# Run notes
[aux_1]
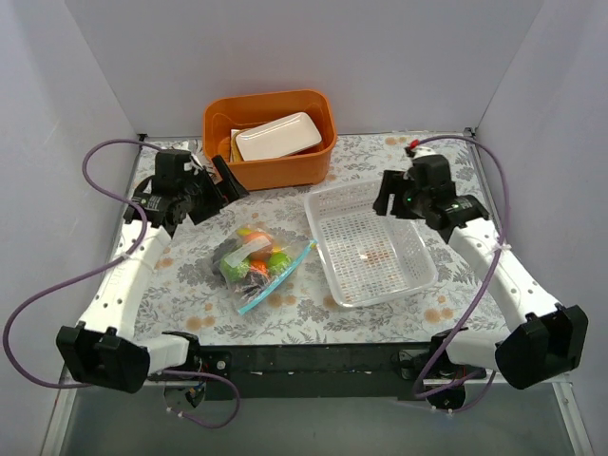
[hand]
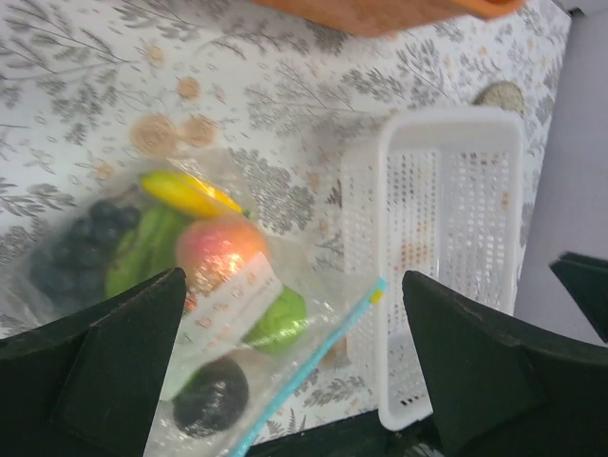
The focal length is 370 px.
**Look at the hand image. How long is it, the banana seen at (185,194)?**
Approx. 7.0 cm.

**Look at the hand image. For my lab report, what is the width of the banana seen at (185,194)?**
Approx. 2.9 cm.

